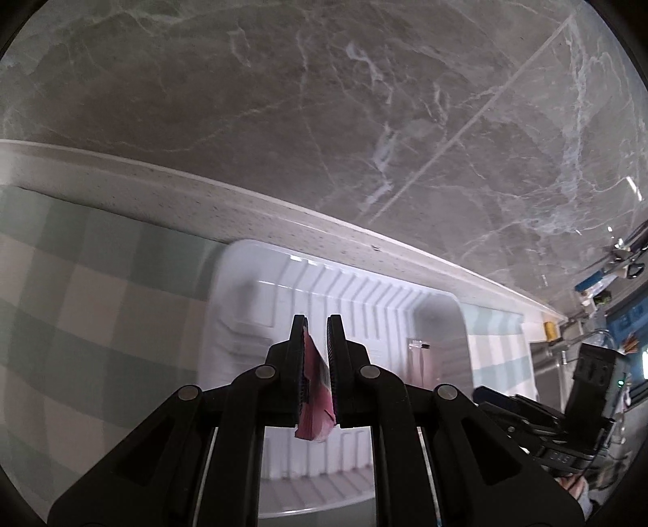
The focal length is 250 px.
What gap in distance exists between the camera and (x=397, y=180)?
0.160m

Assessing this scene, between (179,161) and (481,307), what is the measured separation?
1.393 ft

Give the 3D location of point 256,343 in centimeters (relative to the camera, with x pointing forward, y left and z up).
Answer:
(17.6, 4.5, -6.0)

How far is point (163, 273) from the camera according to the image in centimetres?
16.3

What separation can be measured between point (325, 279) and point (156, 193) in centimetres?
15.0

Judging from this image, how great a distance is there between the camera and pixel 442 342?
26.6 centimetres

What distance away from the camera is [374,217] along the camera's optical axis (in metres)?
0.194

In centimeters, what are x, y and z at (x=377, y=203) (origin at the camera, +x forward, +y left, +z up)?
(18.0, -4.5, 4.4)

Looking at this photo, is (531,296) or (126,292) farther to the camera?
(531,296)

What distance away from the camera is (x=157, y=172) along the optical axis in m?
0.139

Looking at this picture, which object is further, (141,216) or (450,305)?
(450,305)

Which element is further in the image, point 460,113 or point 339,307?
point 339,307

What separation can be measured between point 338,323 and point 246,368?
9.2cm

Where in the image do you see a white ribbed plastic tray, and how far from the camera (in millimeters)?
(364, 292), 230 millimeters

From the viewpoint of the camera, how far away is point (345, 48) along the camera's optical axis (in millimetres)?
86

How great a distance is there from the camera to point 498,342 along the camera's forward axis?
343mm

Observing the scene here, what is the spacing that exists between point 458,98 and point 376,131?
54 mm

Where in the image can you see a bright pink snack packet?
(316,399)

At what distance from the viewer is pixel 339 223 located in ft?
0.640
